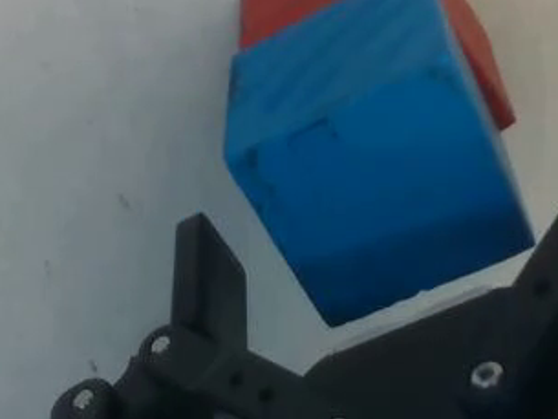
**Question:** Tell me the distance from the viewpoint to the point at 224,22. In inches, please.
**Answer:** about 12 inches

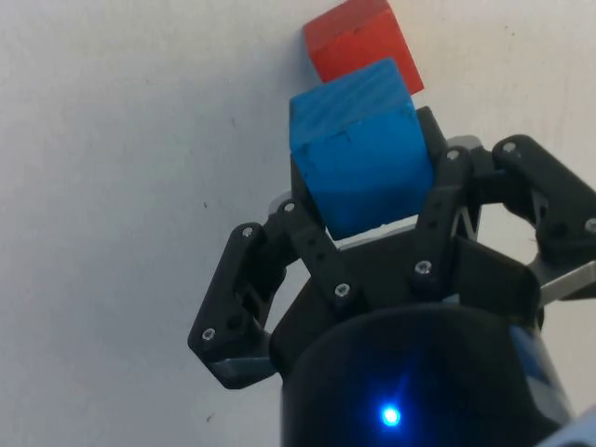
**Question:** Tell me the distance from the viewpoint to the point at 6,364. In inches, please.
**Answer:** about 20 inches

